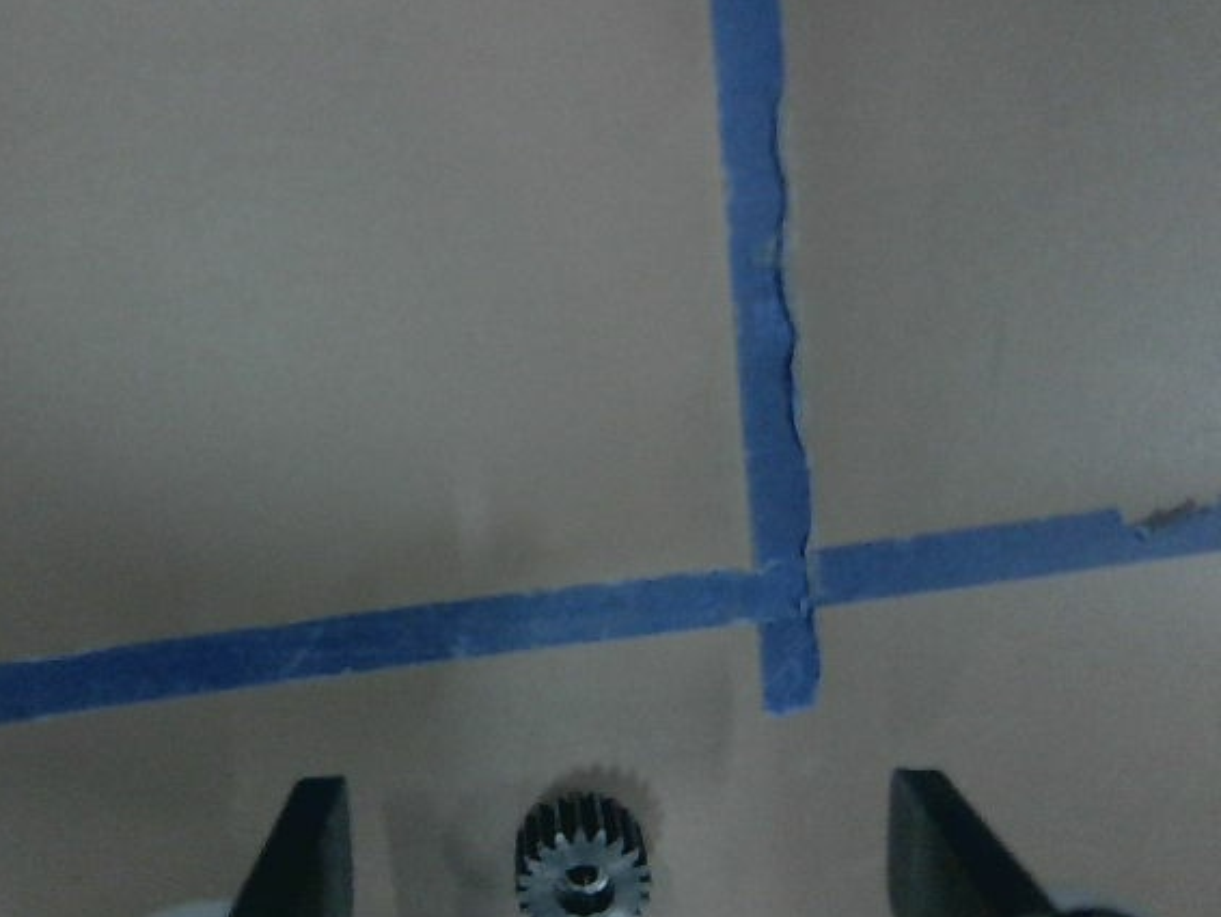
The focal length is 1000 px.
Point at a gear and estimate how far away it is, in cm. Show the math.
Location: (581, 846)
Edge pixels: (516, 869), (648, 869)
Size in pixels = 648 - 516 = 132 px
Physical size ≈ 2.2 cm
Distance from the camera = focal length · physical size / size in pixels = 1000 · 2.2 / 132 = 16.7 cm
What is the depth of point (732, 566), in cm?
15.9
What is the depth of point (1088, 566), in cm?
16.2
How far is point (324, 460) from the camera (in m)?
0.152
